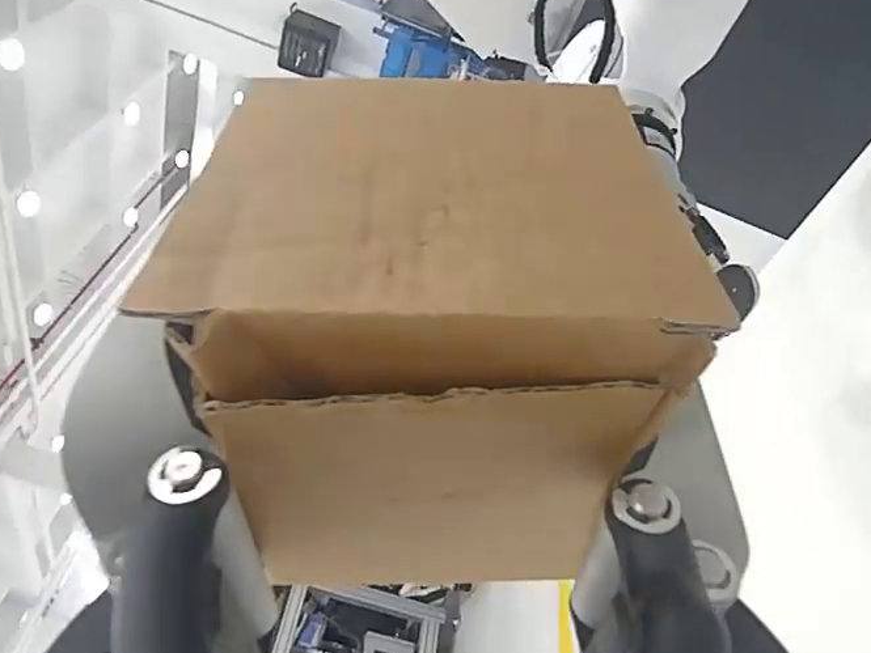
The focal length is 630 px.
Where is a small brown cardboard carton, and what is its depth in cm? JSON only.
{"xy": [432, 306], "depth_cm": 8.3}
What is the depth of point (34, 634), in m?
7.164
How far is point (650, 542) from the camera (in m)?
0.086
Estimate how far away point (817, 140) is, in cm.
114.1
